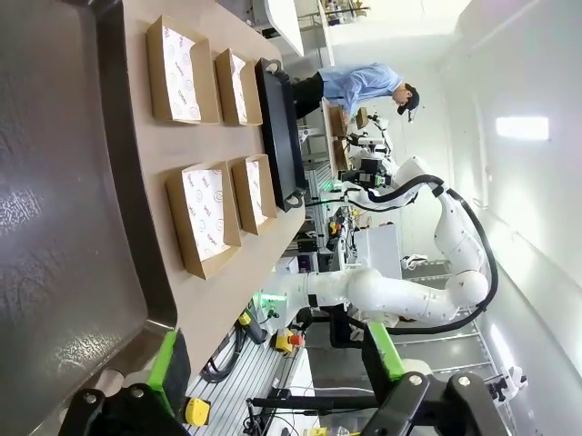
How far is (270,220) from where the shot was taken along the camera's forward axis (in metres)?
0.71

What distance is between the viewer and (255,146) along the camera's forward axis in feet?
2.34

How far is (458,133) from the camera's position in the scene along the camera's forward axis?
3909mm

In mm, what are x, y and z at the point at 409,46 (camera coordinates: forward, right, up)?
(3679, 1560, 2290)

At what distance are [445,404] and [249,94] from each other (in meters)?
0.68

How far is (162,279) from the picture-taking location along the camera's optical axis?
0.33 m

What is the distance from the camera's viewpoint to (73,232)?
24.0 centimetres

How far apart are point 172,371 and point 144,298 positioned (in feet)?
0.83

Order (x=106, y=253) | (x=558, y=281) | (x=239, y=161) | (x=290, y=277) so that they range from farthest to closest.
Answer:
(x=558, y=281) > (x=290, y=277) > (x=239, y=161) > (x=106, y=253)

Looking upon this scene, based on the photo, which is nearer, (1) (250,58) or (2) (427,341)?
(1) (250,58)

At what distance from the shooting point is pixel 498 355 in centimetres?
306.4

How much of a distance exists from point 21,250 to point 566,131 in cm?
283.5

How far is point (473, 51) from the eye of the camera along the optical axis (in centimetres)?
299.7

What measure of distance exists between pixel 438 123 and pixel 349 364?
3453mm

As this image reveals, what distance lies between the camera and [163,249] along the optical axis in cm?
37.2

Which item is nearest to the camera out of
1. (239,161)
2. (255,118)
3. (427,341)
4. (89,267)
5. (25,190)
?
(25,190)

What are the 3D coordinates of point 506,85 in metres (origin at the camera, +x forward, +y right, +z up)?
(2.492, 2.092, 1.315)

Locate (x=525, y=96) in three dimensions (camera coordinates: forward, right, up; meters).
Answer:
(2.227, 2.078, 1.108)

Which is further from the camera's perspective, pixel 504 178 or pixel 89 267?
pixel 504 178

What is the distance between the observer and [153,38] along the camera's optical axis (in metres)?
0.34

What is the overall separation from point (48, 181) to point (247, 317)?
0.69 meters

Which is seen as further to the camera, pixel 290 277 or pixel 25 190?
pixel 290 277

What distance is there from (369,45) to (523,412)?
4.65 meters
